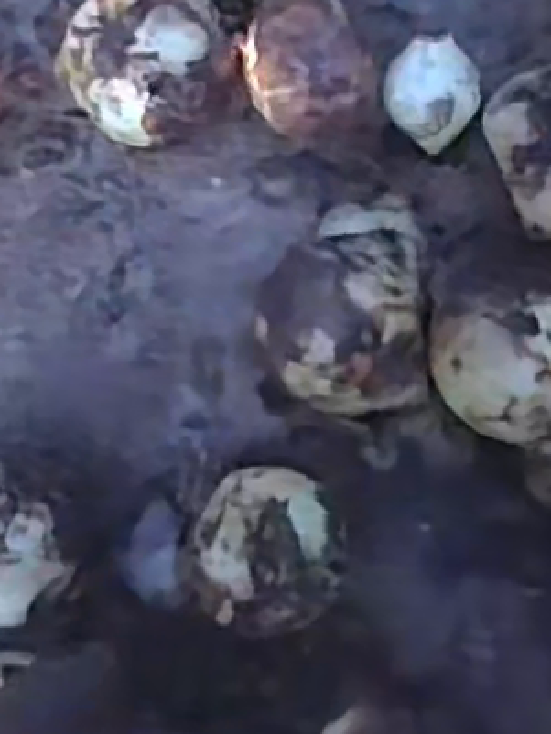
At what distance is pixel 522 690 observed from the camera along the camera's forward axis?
470 millimetres

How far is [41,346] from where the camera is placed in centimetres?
46.6

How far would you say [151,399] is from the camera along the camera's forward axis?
0.471 metres

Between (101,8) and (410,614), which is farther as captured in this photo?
(410,614)

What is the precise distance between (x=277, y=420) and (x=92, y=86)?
0.146m

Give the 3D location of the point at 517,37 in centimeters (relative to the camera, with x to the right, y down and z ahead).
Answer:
(10.0, -13.7, 46.6)

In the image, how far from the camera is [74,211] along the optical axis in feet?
1.522

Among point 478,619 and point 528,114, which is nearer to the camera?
point 528,114

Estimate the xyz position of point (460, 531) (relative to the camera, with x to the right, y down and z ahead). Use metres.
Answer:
(0.073, 0.064, 0.468)

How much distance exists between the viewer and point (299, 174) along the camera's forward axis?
0.452 m

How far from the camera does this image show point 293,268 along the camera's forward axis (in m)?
0.427

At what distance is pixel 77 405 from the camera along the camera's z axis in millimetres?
469

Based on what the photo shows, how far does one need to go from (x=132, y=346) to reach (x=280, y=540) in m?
0.102

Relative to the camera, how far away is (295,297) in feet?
1.383

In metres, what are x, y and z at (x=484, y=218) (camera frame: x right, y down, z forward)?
(0.085, -0.060, 0.465)

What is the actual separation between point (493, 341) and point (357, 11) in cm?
15.4

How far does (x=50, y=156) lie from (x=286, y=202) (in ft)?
0.310

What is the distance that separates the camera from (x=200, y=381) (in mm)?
466

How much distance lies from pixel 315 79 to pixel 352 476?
15.7 cm

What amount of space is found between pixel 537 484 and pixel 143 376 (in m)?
0.160
